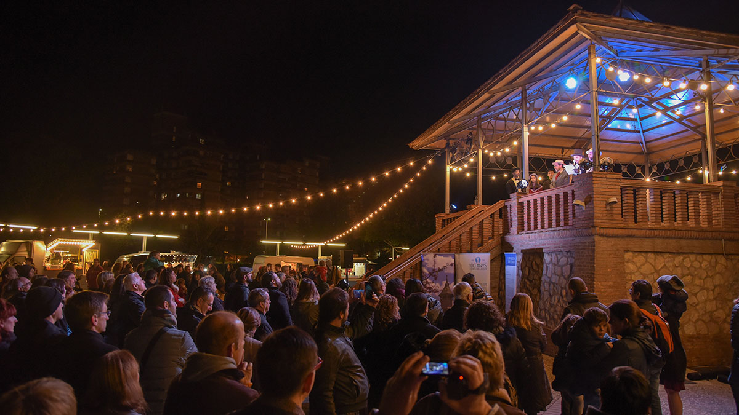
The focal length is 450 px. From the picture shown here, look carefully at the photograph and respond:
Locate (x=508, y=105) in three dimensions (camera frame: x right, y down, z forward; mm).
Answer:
(4424, -3257, 14453)

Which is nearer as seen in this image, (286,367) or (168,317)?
(286,367)

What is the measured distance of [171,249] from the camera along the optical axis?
153ft

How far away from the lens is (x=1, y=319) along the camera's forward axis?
3232mm

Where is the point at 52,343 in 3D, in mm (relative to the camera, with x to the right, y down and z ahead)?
(-2087, 899, 2982)

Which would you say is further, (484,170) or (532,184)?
(484,170)

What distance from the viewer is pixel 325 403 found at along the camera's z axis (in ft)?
10.6

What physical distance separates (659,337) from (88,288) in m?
12.3

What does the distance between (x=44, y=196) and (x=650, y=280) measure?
37743mm

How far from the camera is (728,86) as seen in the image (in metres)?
10.8

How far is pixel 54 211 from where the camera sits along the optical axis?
32656 mm

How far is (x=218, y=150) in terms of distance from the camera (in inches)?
2857

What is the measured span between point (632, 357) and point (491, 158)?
14.4 m

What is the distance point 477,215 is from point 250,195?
6861 centimetres

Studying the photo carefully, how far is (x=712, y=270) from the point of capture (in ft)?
28.9

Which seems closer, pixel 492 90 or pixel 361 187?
pixel 492 90

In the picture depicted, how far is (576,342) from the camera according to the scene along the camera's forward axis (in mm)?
3979

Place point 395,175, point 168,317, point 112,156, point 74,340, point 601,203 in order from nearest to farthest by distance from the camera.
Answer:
point 74,340 → point 168,317 → point 601,203 → point 395,175 → point 112,156

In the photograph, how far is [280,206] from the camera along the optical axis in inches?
2753

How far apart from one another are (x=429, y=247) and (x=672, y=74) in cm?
796

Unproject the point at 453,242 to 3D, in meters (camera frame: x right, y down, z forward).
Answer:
(2.11, 0.88, 11.39)

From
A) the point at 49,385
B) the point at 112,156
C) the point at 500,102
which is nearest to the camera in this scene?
the point at 49,385

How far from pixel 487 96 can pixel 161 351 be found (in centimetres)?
1146
